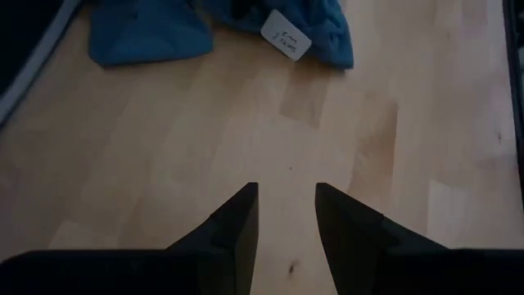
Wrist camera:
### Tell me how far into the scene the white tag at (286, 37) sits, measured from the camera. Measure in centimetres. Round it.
That's 26 centimetres.

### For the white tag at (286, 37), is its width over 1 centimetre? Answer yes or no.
Yes

